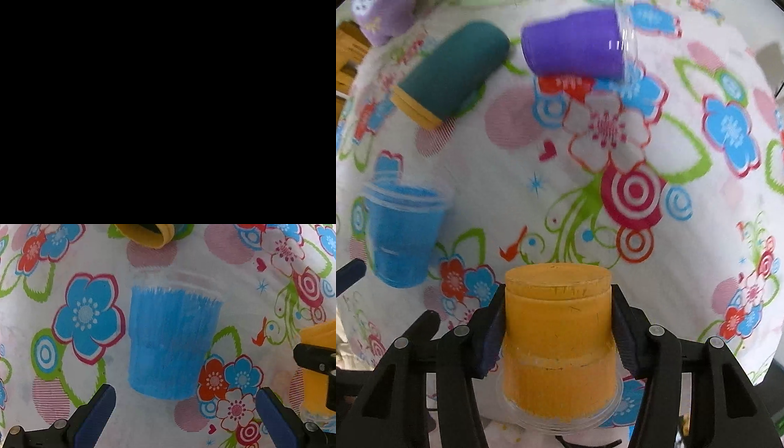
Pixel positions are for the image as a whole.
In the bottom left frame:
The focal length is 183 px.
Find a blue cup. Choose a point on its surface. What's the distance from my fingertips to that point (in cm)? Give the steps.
Where the fingertips would meet: pixel (183, 382), depth ≈ 13.1 cm
Blue cup: pixel (172, 341), depth ≈ 10.9 cm
Ahead = object depth - fingertip depth = 10.9 - 13.1 = -2.2 cm
Right of the fingertips ≈ -0.7 cm
Down from the fingertips ≈ -3.1 cm
Straight-line distance = √(ahead² + right² + down²) = √((-2.2)² + (-0.7)² + (-3.1)²) = 3.9 cm
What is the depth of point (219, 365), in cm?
17.0
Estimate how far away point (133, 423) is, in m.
0.159
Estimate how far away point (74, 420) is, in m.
0.070
